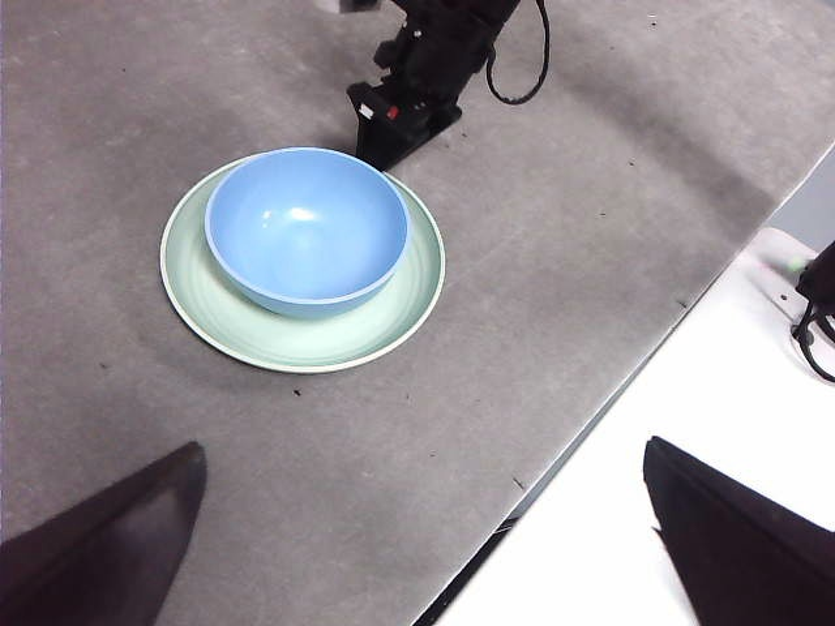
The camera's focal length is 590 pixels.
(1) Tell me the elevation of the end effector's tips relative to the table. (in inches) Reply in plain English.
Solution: The tips are 10.0 in up.
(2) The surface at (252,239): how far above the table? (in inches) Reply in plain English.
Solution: It's 0.7 in up.
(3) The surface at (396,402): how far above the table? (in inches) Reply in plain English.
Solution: It's 0.0 in up.
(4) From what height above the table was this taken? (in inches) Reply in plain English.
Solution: It's 14.7 in up.
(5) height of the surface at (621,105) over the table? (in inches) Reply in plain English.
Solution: It's 0.0 in up.
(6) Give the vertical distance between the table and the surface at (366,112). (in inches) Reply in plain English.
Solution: It's 2.5 in up.
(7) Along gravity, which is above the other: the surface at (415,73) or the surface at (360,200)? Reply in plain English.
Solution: The surface at (415,73) is higher.
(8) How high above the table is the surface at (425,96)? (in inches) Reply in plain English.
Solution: It's 3.2 in up.
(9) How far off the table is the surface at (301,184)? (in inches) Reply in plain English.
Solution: It's 1.3 in up.
